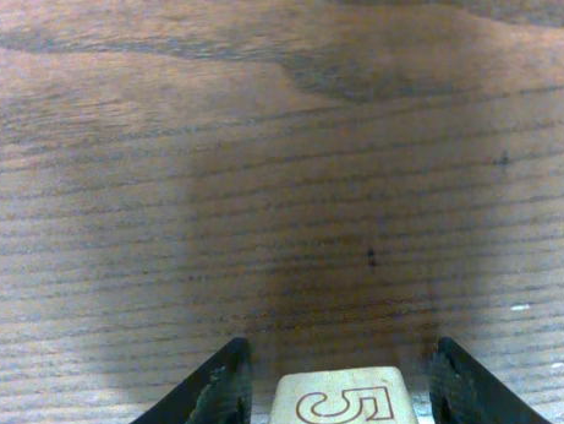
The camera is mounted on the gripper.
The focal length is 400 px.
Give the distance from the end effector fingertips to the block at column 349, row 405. It's 0.6 in.
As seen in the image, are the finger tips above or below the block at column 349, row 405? The finger tips appear above the block at column 349, row 405 in the image.
